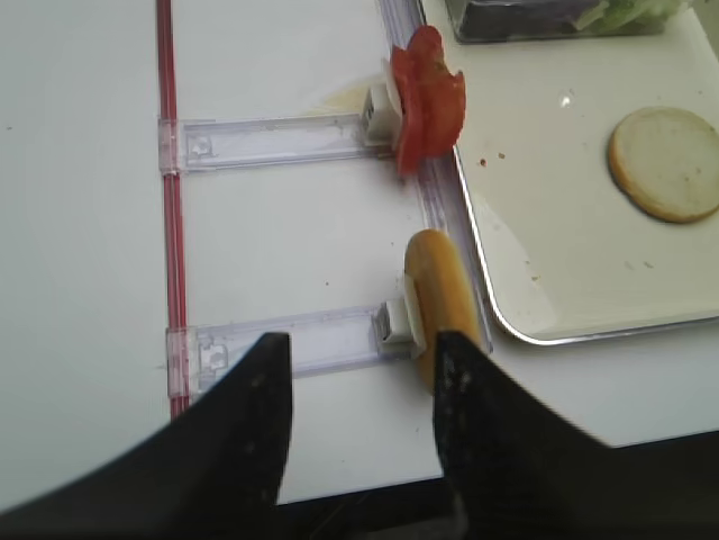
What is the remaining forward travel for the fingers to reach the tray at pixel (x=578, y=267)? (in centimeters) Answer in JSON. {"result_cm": 22.8}
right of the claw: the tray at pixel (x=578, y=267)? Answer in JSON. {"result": true}
